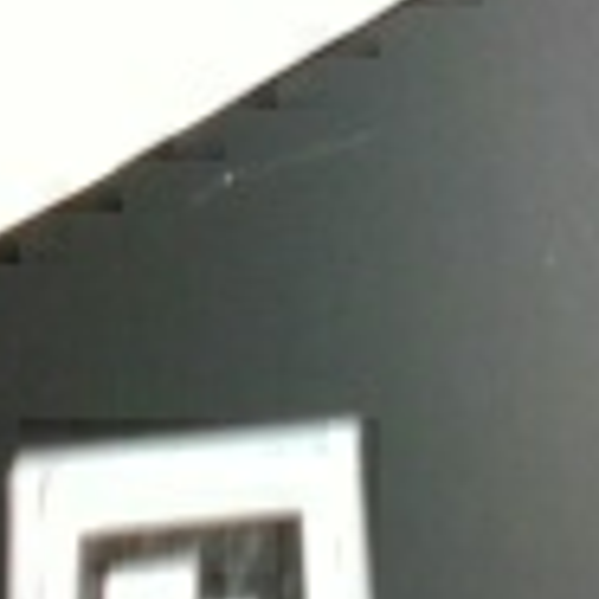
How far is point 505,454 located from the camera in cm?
12.6

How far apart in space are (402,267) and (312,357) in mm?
14

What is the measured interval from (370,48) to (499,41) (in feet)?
0.061

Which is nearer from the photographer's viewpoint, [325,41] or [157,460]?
[157,460]

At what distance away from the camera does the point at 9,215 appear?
0.127m

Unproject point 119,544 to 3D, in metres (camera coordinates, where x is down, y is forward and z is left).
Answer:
(0.012, 0.087, 0.015)

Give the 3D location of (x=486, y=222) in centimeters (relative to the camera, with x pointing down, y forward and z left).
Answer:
(-0.6, 13.4, -2.5)

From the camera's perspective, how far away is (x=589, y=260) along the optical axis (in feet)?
0.440

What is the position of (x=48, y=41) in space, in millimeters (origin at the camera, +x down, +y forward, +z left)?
(-19, 134, 33)

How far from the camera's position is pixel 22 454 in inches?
4.71

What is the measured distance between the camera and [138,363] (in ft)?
0.406

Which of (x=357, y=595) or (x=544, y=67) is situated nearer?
(x=357, y=595)

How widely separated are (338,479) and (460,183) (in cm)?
5.1

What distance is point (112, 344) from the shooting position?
0.124 meters

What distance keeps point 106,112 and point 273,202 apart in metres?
0.023

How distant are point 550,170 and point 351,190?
1.09 inches

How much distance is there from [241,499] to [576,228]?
0.210ft

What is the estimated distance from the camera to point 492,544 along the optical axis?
123mm

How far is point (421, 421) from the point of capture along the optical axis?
126 millimetres

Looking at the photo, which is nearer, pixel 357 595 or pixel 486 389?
pixel 357 595

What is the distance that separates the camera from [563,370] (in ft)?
0.425
